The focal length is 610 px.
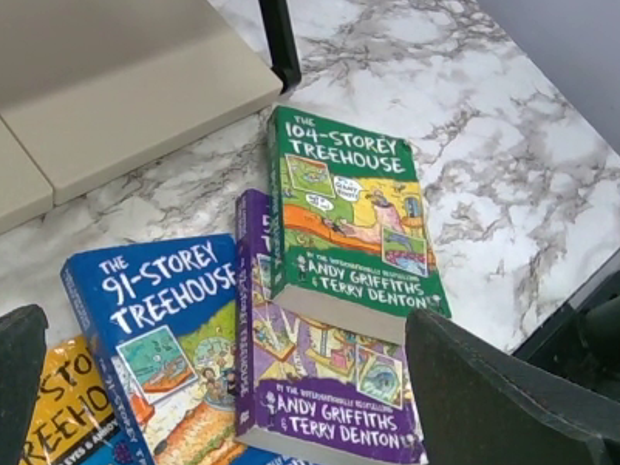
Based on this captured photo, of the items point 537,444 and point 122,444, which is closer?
point 537,444

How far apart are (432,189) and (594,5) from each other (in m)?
0.348

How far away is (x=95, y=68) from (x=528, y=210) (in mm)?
442

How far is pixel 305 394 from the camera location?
0.376 metres

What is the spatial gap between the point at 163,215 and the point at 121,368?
0.156m

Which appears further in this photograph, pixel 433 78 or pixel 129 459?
pixel 433 78

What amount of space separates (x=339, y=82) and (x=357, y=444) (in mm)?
372

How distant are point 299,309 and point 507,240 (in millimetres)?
282

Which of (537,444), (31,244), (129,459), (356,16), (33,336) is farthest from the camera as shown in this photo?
(356,16)

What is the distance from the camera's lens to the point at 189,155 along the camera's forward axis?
498 millimetres

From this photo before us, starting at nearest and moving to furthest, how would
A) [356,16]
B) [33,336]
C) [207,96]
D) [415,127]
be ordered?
1. [33,336]
2. [207,96]
3. [415,127]
4. [356,16]

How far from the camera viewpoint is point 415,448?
402 millimetres

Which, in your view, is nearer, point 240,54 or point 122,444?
point 122,444

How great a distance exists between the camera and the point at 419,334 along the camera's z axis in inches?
5.51

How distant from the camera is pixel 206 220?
1.554 ft

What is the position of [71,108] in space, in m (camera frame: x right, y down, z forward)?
(-0.179, -0.093, 0.441)

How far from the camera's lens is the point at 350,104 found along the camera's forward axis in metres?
0.610

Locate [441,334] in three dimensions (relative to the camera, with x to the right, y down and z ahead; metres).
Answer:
(0.027, 0.021, 0.126)

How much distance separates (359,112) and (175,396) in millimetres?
364

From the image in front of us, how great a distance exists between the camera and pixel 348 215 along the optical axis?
47.2 cm

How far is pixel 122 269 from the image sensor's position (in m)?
0.369

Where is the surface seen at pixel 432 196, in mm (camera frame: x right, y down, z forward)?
(115, -34, 592)

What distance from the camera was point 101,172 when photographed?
1.408 ft
